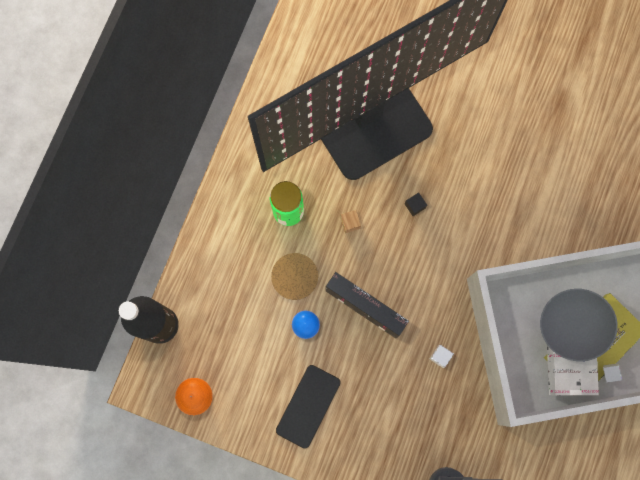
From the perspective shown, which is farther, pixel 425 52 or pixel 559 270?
pixel 559 270

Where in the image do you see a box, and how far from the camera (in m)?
(366, 305), 1.682 m

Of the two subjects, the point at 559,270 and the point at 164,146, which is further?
the point at 164,146

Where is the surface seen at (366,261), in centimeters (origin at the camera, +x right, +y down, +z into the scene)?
(9.7, 4.5, 178.0)

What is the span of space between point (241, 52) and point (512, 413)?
5.362ft

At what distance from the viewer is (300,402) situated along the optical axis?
1.720 metres

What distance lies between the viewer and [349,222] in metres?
1.763

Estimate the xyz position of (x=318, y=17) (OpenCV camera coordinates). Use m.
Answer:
(-0.003, -0.487, 1.878)

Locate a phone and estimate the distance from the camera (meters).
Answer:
(308, 406), 1.719 meters

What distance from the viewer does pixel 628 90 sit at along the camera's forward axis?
184.7 cm

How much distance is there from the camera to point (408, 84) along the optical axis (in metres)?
1.680

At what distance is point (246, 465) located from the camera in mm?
2560

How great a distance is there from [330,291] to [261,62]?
0.530 meters

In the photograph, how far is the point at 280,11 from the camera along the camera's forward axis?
188.1 centimetres

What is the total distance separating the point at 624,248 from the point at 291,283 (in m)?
0.662

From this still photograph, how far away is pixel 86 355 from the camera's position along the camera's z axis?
8.040ft

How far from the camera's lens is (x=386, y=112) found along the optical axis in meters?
1.828

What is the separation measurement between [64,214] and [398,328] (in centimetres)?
77.7
